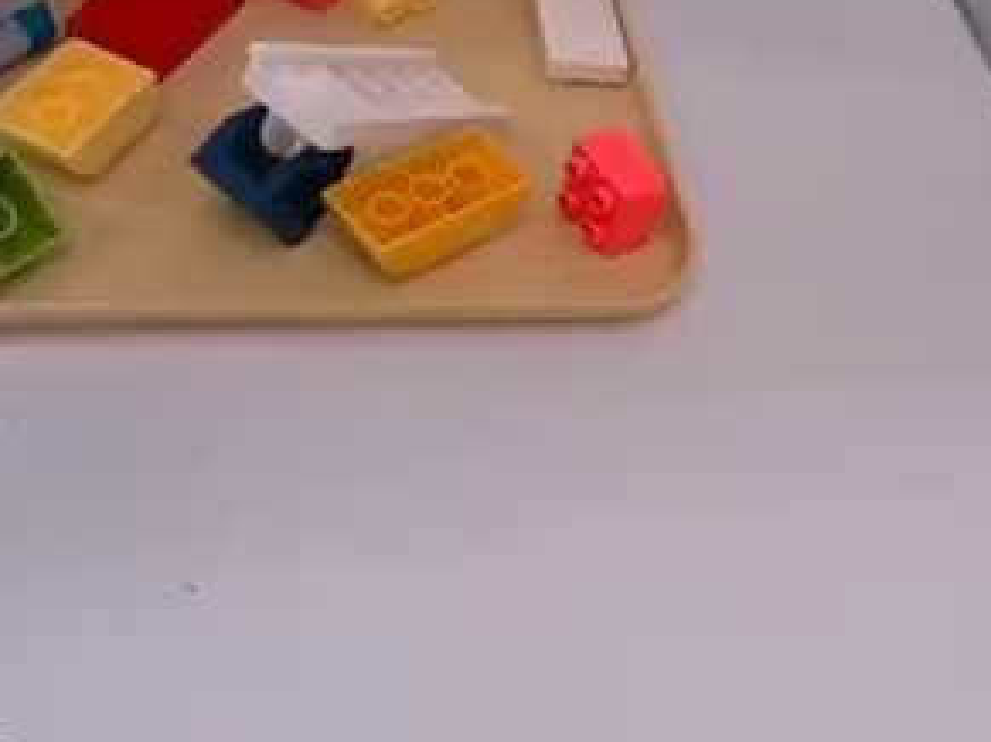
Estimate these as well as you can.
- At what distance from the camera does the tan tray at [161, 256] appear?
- Estimated at 428mm.
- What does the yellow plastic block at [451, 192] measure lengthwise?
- Estimated 62mm.
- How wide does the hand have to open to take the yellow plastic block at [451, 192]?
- Looks like 40mm.
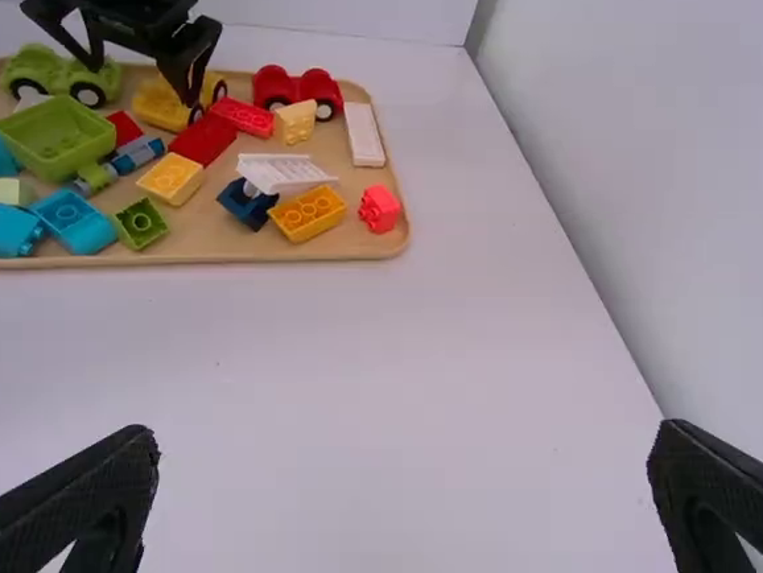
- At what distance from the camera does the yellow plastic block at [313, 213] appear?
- Estimated at 454mm.
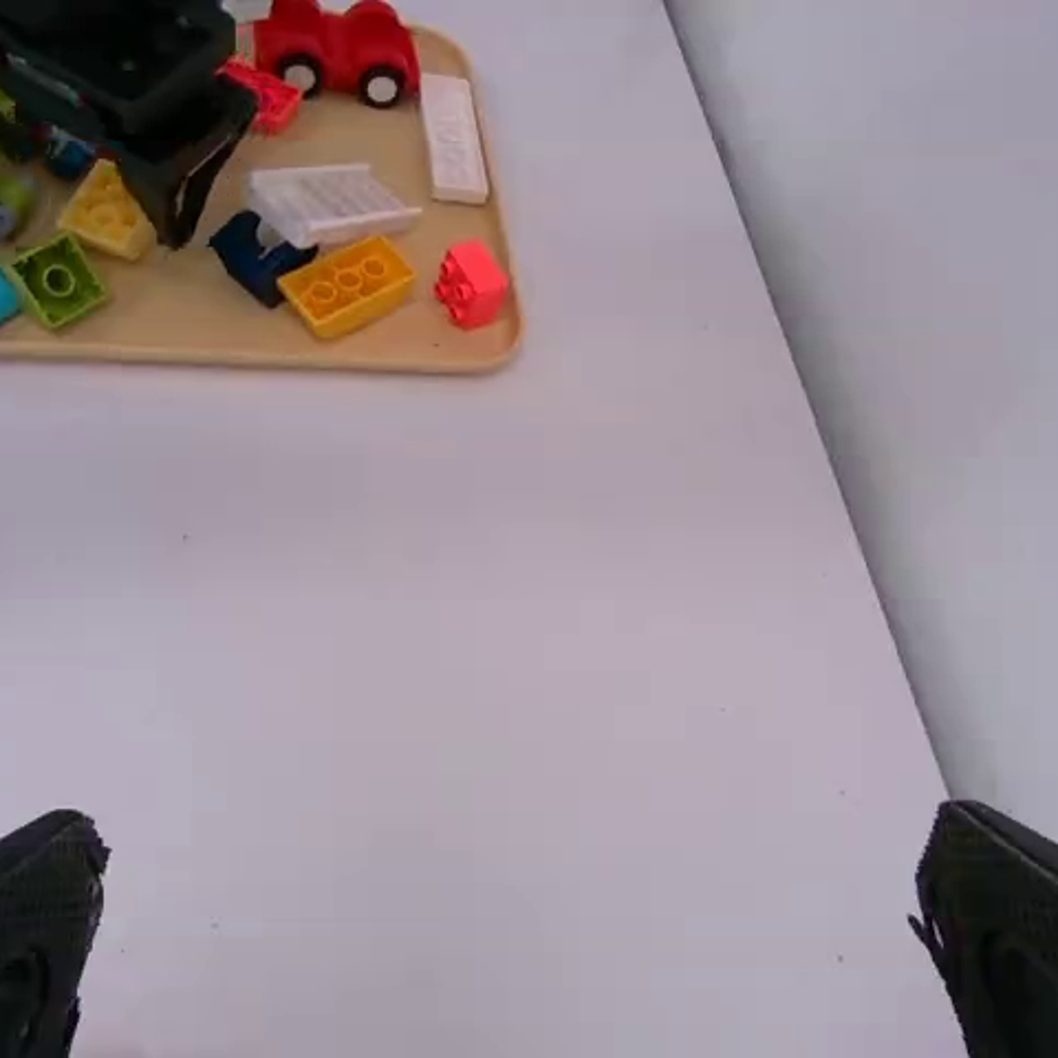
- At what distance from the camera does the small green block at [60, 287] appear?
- Estimated at 393mm.
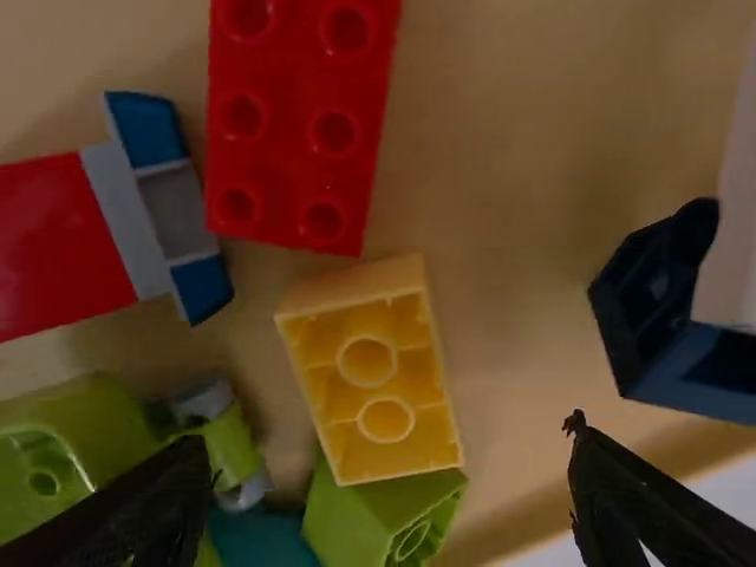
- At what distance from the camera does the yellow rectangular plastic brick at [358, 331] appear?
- Estimated at 96mm.
